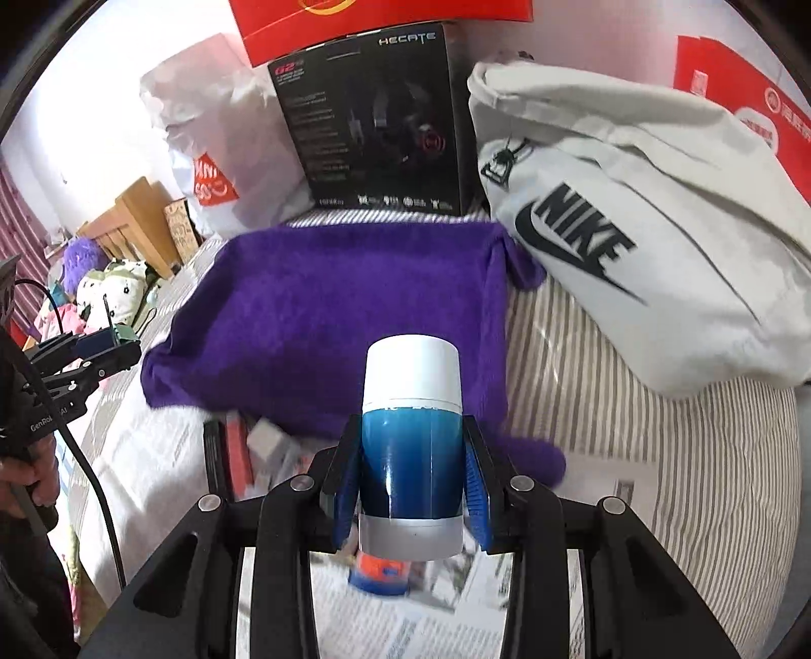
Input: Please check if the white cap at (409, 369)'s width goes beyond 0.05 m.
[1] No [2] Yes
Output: 1
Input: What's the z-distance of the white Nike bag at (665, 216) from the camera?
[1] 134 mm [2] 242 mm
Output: 1
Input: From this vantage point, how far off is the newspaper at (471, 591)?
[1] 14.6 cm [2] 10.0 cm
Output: 1
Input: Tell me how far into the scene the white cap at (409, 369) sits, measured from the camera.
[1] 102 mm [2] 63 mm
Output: 1
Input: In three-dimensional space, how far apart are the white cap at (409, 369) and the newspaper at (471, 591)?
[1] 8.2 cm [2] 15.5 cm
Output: 2
